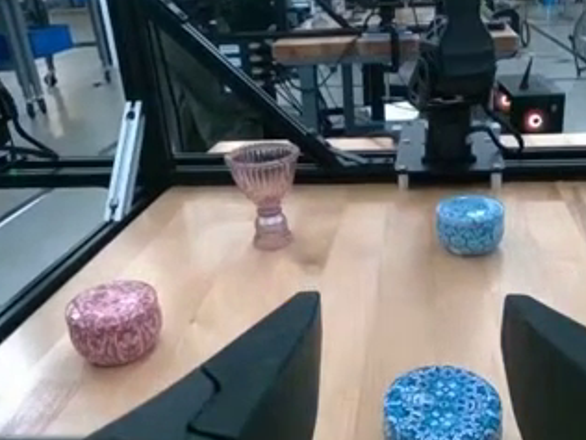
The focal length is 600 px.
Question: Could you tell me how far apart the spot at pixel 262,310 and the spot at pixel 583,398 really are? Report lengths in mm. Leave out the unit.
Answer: 418

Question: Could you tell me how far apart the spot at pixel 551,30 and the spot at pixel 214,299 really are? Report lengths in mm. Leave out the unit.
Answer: 5418

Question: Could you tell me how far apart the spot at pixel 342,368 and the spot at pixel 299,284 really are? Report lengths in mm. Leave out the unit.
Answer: 122

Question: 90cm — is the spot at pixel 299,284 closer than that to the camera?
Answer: yes

